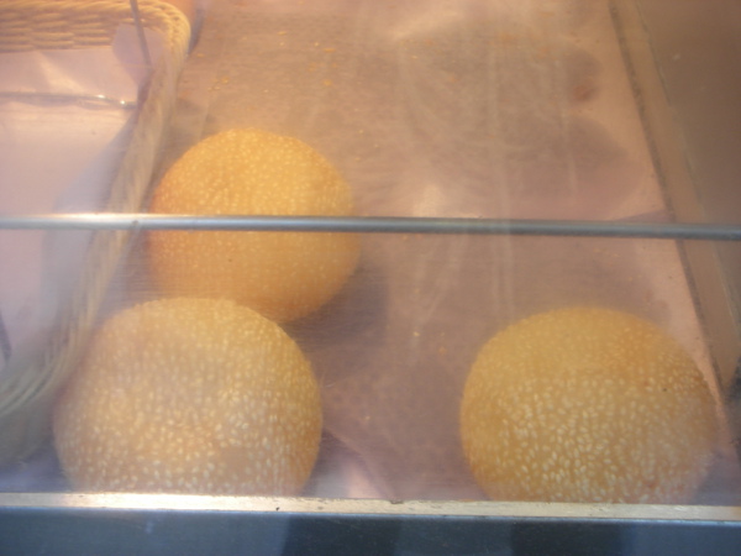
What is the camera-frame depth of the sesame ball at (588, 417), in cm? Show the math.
Opposite edges: (459, 407), (715, 407)
Physical size across the line of sight ≈ 9.7 cm
Size in pixels = 715 - 459 = 256 px
Focal length ≈ 1130 px
Distance = focal length · physical size / size in pixels = 1130 · 9.7 / 256 = 42.8 cm
